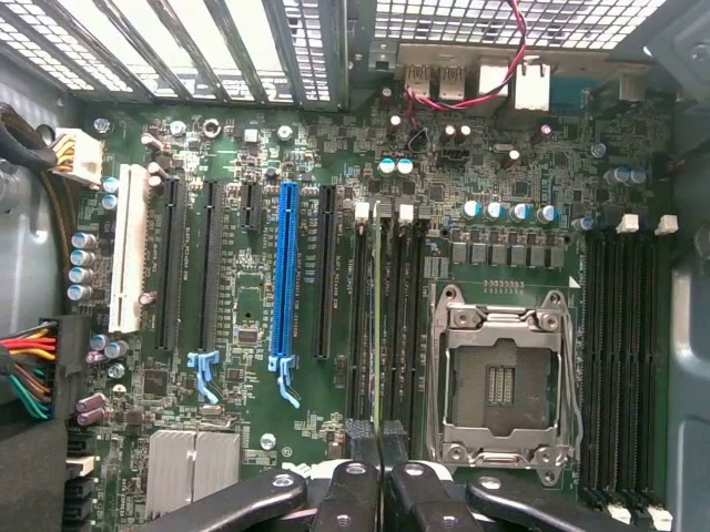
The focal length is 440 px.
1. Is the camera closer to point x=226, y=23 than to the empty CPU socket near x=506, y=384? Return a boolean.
True
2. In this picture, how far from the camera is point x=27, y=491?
18.2cm
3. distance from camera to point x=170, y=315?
22.5cm
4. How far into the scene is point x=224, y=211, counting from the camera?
23.5cm
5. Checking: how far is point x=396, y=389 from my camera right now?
22.9cm
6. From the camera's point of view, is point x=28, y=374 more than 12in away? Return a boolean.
False
